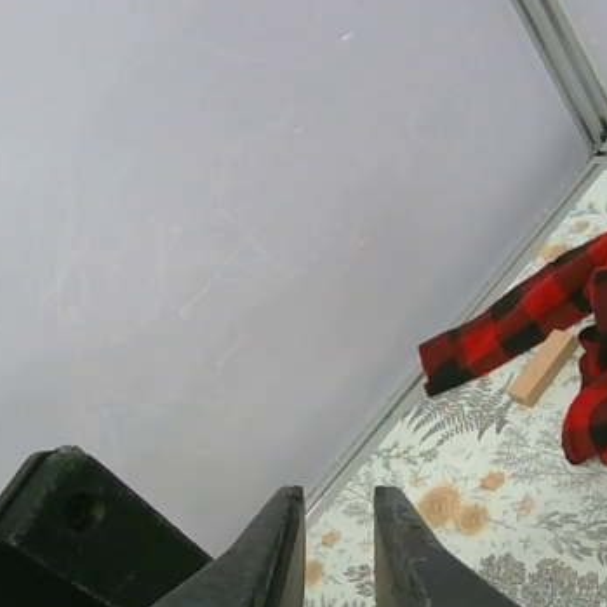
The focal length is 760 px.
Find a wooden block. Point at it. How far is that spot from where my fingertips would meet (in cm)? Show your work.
Where the fingertips would meet: pixel (338, 504), depth ~ 14.9 cm
Wooden block: pixel (553, 352), depth ~ 67.7 cm
Ahead = object depth - fingertip depth = 67.7 - 14.9 = 52.8 cm
Right of the fingertips ~ 19.1 cm
Down from the fingertips ~ -7.2 cm
Distance = sqrt(ahead**2 + right**2 + down**2) = sqrt(52.8**2 + 19.1**2 + (-7.2)**2) = 56.6 cm
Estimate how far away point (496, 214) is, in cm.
87.0
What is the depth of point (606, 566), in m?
0.54
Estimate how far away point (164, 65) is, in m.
0.65
